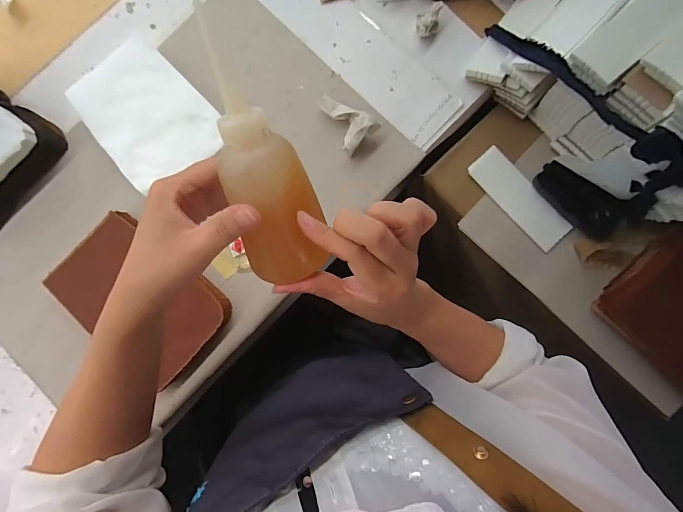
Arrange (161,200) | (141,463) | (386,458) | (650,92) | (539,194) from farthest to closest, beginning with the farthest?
(539,194) → (650,92) → (141,463) → (386,458) → (161,200)

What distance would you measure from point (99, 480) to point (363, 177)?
398mm

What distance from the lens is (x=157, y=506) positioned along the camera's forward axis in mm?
296

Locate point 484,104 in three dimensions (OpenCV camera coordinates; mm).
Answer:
(200, -212, 476)

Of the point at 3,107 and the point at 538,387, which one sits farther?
the point at 3,107

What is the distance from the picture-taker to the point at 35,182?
448mm

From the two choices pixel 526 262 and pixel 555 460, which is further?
pixel 526 262

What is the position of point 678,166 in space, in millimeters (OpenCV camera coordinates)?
(362, -96, 366)

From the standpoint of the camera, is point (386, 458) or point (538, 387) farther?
point (538, 387)

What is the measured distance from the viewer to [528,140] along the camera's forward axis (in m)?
0.48

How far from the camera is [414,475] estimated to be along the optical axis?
244mm

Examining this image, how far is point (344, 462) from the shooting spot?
26.4 centimetres

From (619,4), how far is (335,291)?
47.6 centimetres

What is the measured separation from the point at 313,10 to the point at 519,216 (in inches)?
15.68

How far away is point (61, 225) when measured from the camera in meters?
0.45

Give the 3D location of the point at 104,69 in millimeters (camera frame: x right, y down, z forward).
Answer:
(-301, -237, 432)

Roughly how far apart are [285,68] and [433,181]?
0.25 m

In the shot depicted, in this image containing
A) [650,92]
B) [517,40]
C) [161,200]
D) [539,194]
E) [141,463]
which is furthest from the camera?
[539,194]

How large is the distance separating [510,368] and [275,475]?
0.24m

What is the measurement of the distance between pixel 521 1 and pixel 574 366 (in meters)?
0.47

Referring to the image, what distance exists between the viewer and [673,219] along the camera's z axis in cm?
41.8

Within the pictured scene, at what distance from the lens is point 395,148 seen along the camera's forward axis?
452mm

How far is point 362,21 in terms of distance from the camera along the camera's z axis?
0.47 metres
